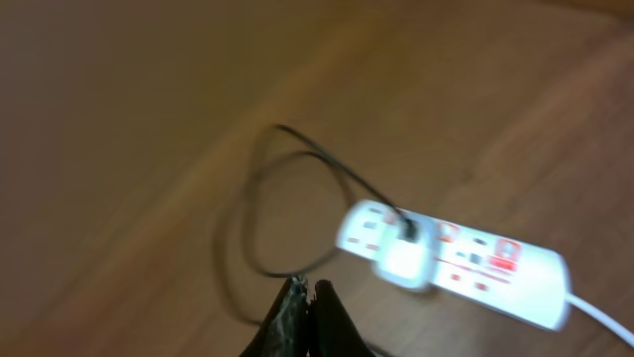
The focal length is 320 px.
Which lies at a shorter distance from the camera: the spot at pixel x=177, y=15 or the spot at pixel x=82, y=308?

The spot at pixel x=177, y=15

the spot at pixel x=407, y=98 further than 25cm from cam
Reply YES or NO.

YES

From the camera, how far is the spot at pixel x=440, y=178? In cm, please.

38cm

